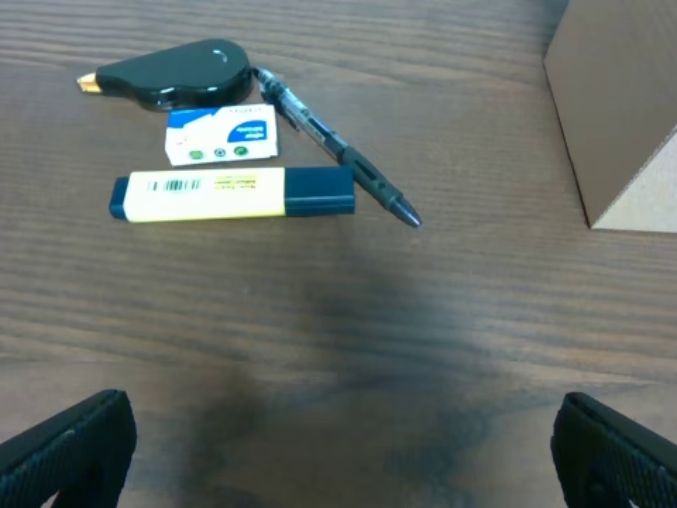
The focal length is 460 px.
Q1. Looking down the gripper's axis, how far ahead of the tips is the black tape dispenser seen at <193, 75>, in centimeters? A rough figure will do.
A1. 20 centimeters along the approach axis.

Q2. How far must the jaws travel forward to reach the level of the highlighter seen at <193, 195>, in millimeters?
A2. It's 134 millimeters.

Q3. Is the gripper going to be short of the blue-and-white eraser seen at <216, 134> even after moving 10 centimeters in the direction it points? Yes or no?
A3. Yes.

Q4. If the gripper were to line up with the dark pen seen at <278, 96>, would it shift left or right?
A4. Left, no doubt.

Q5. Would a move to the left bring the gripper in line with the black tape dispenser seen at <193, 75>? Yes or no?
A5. Yes.

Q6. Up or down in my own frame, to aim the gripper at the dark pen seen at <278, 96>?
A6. Move up.

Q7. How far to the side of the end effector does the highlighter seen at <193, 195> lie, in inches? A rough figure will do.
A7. Something like 3 inches left.

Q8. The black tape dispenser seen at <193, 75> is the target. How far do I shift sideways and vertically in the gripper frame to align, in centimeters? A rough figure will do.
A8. It's 8 centimeters left and 5 centimeters up.

